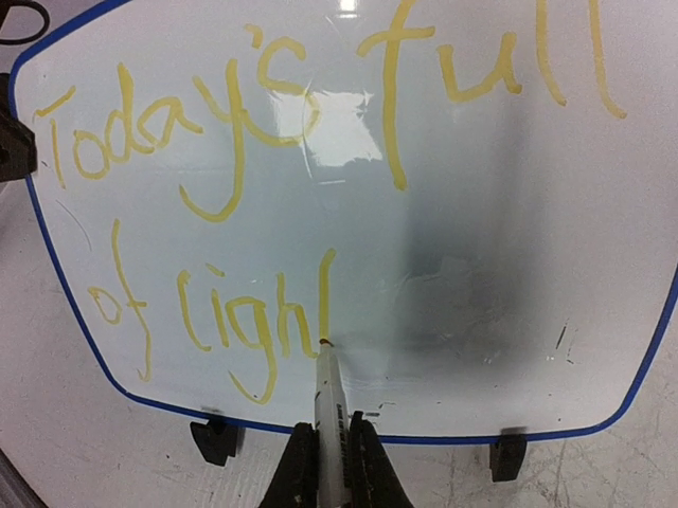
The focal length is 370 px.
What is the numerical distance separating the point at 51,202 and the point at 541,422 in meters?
0.262

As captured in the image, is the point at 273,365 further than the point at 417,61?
Yes

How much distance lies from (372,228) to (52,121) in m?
0.149

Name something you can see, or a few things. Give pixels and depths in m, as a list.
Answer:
- marker (331,392): 0.105 m

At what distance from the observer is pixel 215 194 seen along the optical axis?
124 mm

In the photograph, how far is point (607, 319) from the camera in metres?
0.112

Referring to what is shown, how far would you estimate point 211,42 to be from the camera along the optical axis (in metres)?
0.100

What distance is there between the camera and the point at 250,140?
0.113m

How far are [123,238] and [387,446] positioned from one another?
0.173 meters

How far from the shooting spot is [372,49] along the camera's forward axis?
0.093 m

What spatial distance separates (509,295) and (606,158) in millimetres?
58

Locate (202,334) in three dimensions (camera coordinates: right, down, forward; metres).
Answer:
(-0.058, 0.036, 0.156)

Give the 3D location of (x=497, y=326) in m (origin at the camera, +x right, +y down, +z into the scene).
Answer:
(0.062, 0.026, 0.124)

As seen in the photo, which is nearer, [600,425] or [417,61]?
[417,61]

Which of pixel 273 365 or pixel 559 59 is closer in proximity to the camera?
pixel 559 59

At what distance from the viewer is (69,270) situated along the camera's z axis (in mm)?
162

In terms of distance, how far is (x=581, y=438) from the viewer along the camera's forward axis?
15.8 cm

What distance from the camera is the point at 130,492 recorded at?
19.4 centimetres
